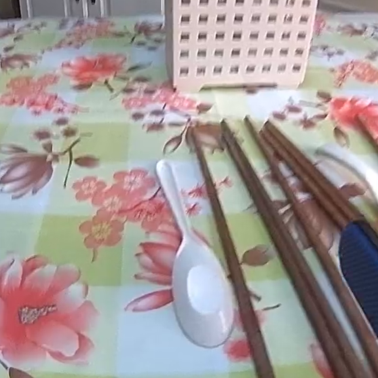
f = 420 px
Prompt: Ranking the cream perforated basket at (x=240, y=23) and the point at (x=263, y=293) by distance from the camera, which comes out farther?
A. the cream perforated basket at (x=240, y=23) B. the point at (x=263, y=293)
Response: A

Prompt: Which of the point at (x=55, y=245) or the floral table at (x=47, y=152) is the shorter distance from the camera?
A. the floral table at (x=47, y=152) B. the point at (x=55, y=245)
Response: B

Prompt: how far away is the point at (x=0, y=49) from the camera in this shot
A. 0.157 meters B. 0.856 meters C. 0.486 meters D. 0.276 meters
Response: C

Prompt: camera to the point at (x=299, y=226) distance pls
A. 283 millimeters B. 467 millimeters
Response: A

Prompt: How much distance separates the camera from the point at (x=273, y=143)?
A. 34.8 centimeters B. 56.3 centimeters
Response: A

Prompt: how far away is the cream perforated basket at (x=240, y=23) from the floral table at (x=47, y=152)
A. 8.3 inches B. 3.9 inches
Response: A

